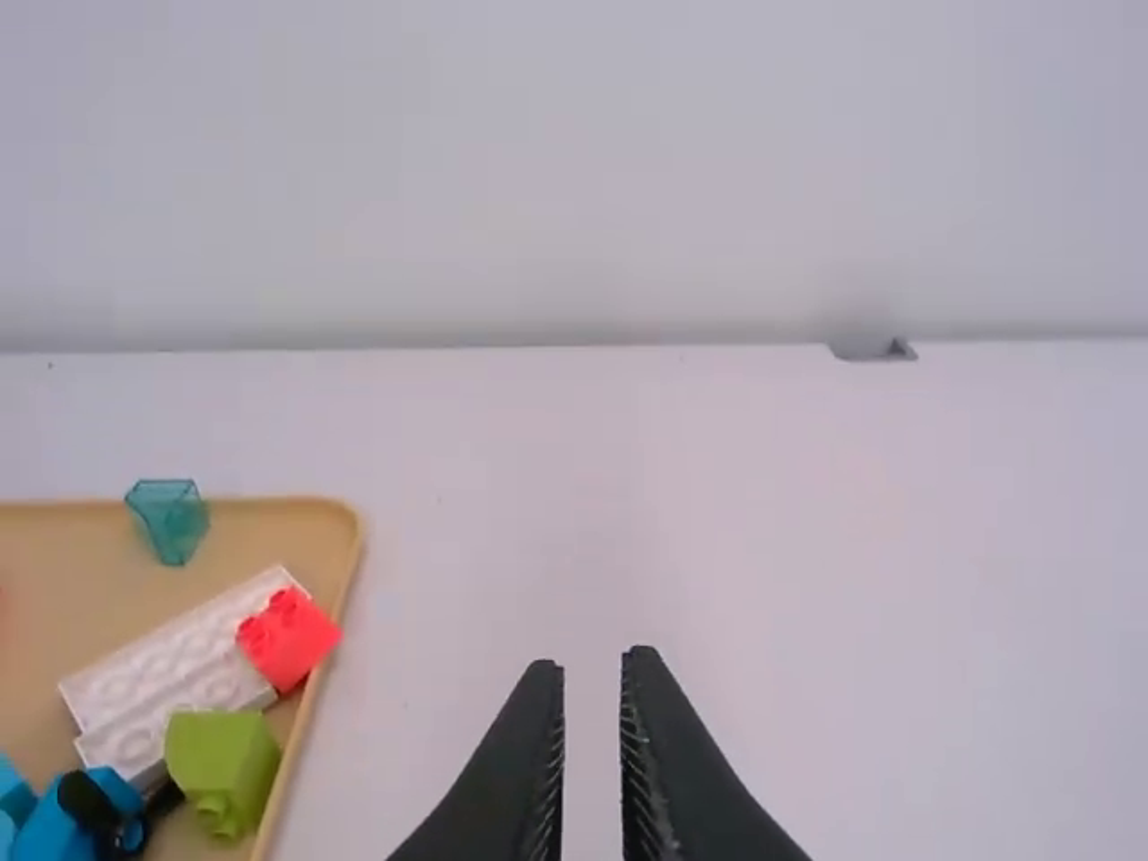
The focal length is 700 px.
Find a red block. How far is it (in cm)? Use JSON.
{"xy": [287, 637], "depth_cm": 29.1}
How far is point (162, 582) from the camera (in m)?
0.35
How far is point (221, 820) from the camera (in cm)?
23.9
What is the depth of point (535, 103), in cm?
48.3
